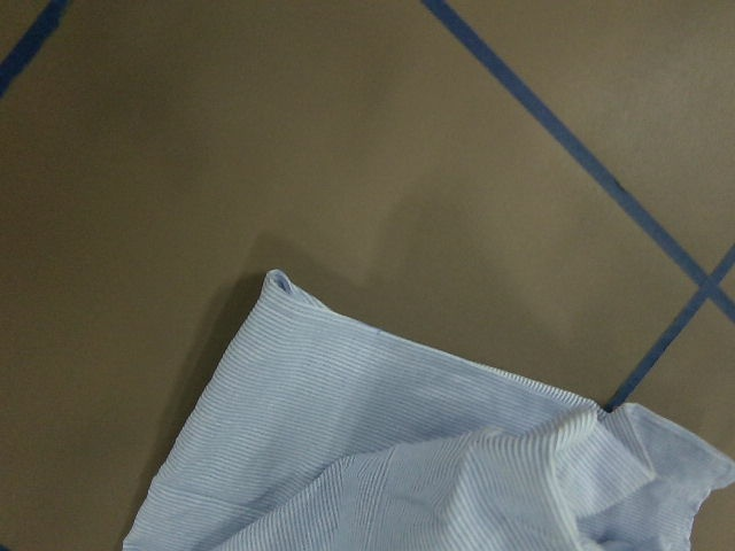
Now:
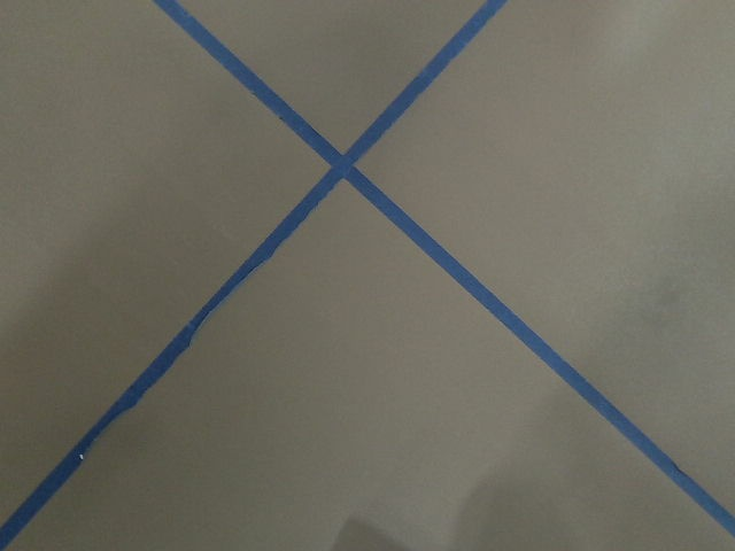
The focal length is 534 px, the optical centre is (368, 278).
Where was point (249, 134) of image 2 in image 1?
out of view
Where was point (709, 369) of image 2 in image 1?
[659, 79]
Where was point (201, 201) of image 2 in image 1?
out of view
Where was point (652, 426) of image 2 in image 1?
[595, 141]
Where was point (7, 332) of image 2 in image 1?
out of view
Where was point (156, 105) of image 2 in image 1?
out of view
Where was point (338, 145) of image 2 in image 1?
out of view
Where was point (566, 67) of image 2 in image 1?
out of view
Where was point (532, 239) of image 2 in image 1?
out of view
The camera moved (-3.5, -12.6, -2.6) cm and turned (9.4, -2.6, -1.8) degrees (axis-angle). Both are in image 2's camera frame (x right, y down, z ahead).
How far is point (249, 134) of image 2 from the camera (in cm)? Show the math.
In image 1: out of view, so can't triangulate
Depth: about 33.2 cm
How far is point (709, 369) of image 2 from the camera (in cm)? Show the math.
In image 1: (659, 79)
Lens distortion: small
With the camera's turn undone = (659, 79) rotated by (-9.4, 2.6, 1.8) degrees = (682, 179)
Disparity in y = 179 - 369 = -190 px
Pixels from centre = 179 - 278 = -99 px
Depth = (focal length * move down - pixels from centre * move ahead) / disparity = (534 * (-12.6) - (-99) * (-2.6)) / (-190) = (-6728.4 - 257.4) / (-190) = -6985.8 / (-190) = 36.8 cm
